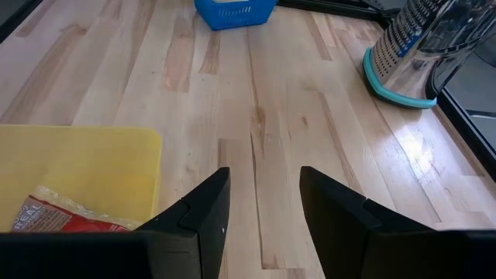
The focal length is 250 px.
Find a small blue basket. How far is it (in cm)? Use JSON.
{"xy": [231, 15], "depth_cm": 46.9}
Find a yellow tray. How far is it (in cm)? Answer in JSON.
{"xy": [95, 163], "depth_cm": 26.0}
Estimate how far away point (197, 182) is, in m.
0.285
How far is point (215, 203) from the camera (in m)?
0.072
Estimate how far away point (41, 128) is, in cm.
21.8
